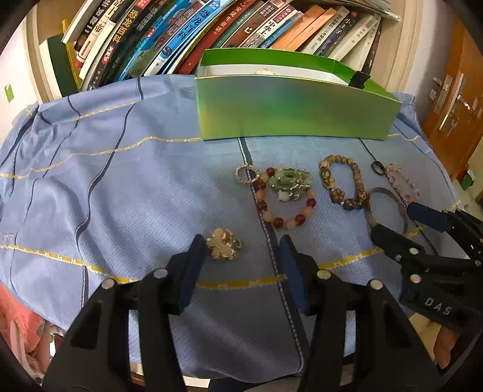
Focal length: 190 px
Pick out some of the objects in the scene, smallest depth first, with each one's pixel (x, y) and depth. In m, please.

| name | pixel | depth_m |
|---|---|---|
| brown beaded bracelet | [337, 196] | 0.149 |
| green box | [241, 92] | 0.157 |

